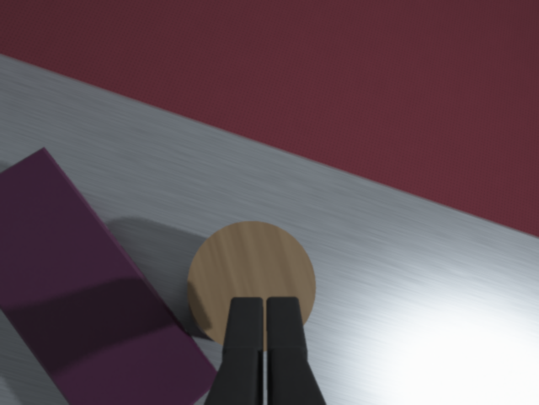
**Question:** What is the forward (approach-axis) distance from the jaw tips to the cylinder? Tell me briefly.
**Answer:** About 1 inch, forward only.

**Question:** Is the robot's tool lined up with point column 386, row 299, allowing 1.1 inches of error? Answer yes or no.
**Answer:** no

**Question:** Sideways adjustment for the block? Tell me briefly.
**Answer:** About 2 inches left, I think.

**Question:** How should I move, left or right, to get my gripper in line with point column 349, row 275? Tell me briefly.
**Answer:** I'd say right.

